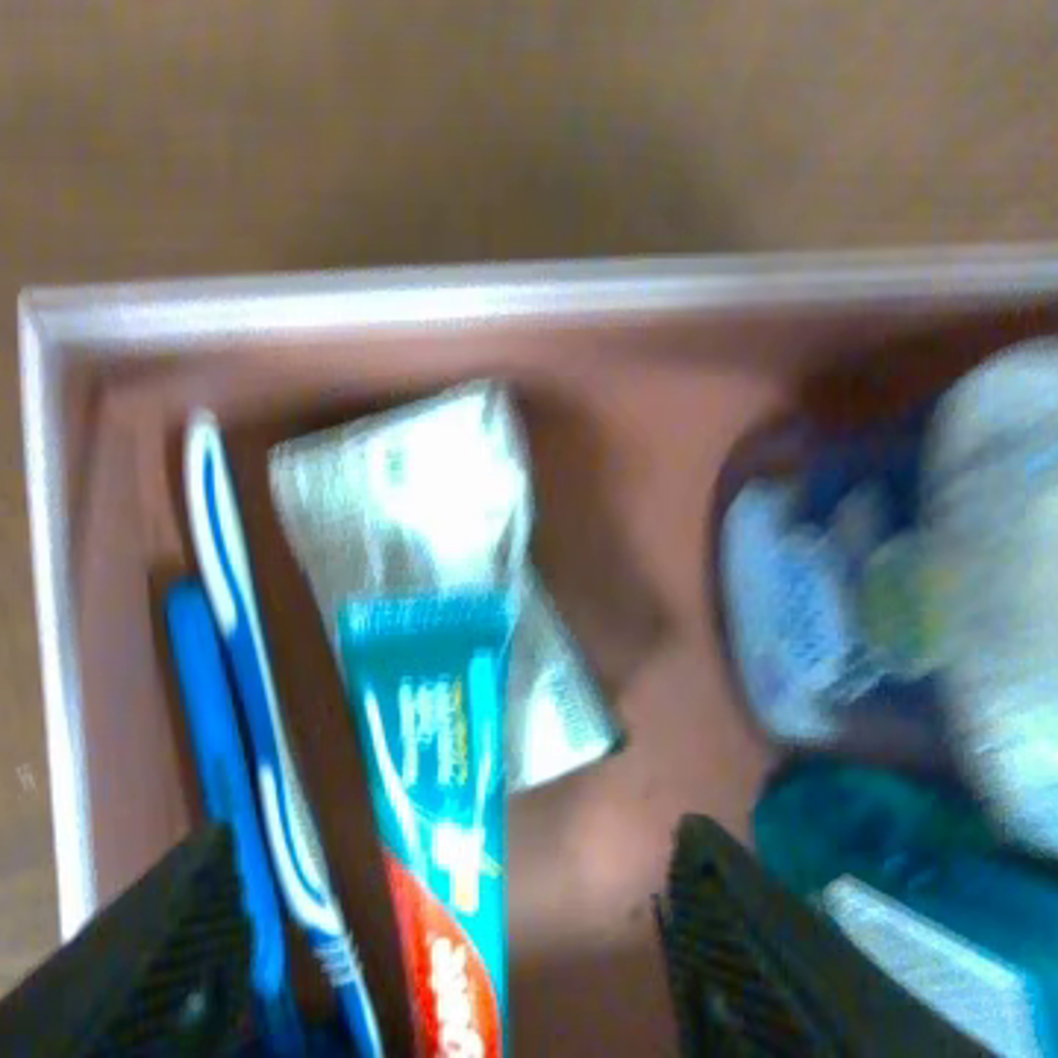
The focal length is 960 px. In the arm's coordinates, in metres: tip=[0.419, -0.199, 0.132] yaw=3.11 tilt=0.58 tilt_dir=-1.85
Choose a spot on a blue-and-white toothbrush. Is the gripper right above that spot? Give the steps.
Blue-and-white toothbrush: pixel (295, 847)
Going straight down, the gripper lands at: (384, 752)
Error right in the image ≈ -0.017 m
Error up in the image ≈ -0.026 m
Image right, in the arm's axes = (cos(yaw), sin(yaw)) = (cos(3.11), sin(3.11)) = (-1.000, 0.032)
Image up, in the arm's axes = (-sin(yaw), cos(yaw)) = (-0.032, -1.000)
Move = error right · image right + error up · image up = -0.017 · (-1.000, 0.032) + (-0.026) · (-0.032, -1.000) = (0.018, 0.025) m
Target = tip + move = (0.419, -0.199) + (0.018, 0.025) = (0.437, -0.174) m
Length of the move = √(0.018² + 0.025²) = 0.031 m
Lined up (within 0.02 m)? 0.031 ≥ 0.02, so no
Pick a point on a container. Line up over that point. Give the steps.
Container: pixel (659, 386)
Going straight down, the gripper lands at: (384, 752)
Error right in the image ≈ 0.074 m
Error up in the image ≈ 0.087 m
Image right, in the arm's axes = (cos(yaw), sin(yaw)) = (cos(3.11), sin(3.11)) = (-1.000, 0.032)
Image up, in the arm's axes = (-sin(yaw), cos(yaw)) = (-0.032, -1.000)
Move = error right · image right + error up · image up = 0.074 · (-1.000, 0.032) + 0.087 · (-0.032, -1.000) = (-0.077, -0.085) m
Target = tip + move = (0.419, -0.199) + (-0.077, -0.085) = (0.342, -0.284) m
Length of the move = √((-0.077)² + (-0.085)²) = 0.115 m
Already lined up (within 0.02 m)? 0.115 ≥ 0.02, so no
